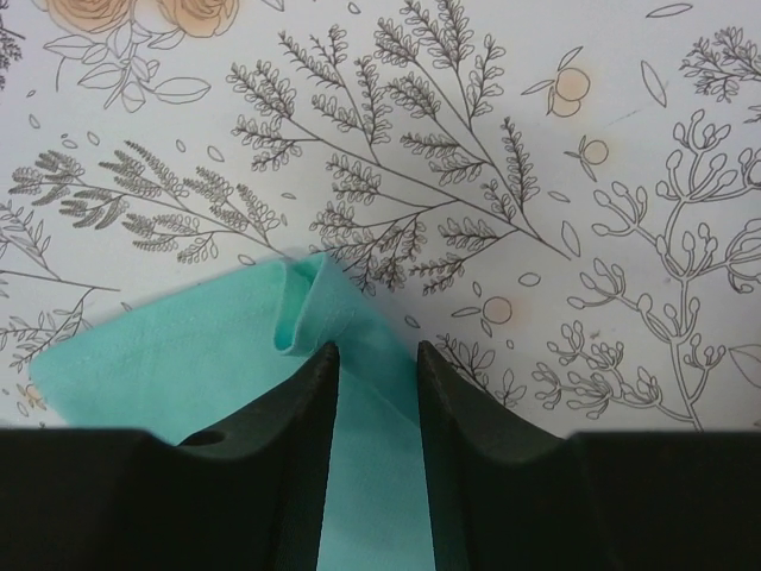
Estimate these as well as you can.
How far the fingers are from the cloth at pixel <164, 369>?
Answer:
The gap is 0.082 m.
